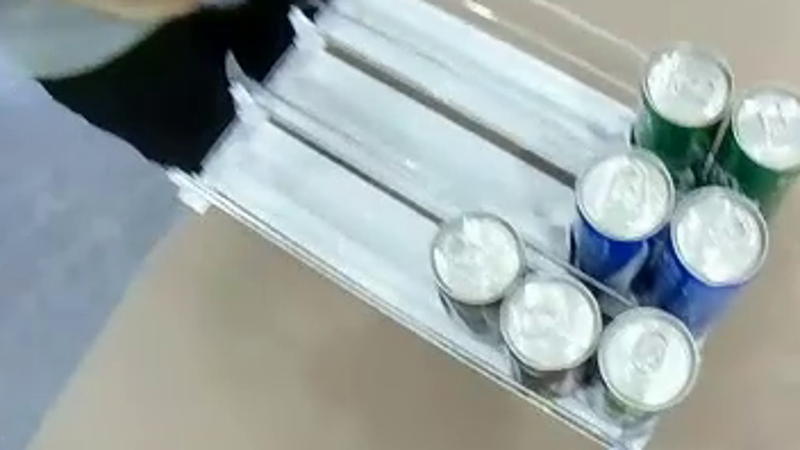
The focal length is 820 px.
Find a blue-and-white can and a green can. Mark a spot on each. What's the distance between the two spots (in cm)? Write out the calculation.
Blue-and-white can: at (628, 189), depth ≈ 42.5 cm
Green can: at (687, 78), depth ≈ 44.0 cm
Gap across the image ≈ 7.5 cm
Depth gap = 44.0 - 42.5 = 1.5 cm
Distance = sqrt(gap across the image^2 + depth gap^2) = sqrt(7.5^2 + 1.5^2) = 7.6 cm
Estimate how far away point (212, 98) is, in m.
0.835
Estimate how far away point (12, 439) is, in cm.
145.4
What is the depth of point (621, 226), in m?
0.420
